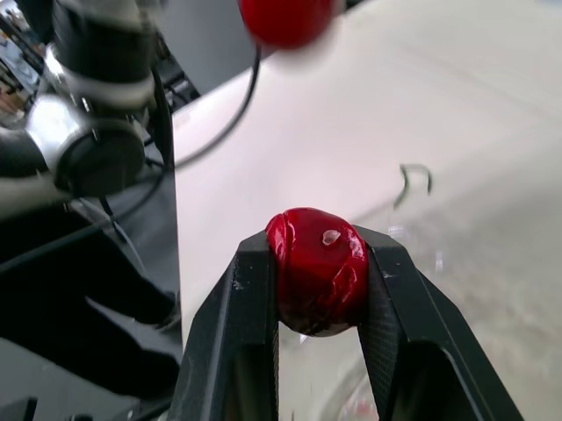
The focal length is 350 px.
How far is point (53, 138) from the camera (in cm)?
22.5
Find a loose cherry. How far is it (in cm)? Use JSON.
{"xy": [316, 267], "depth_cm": 7.2}
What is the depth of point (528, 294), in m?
0.21
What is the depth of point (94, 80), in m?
0.21
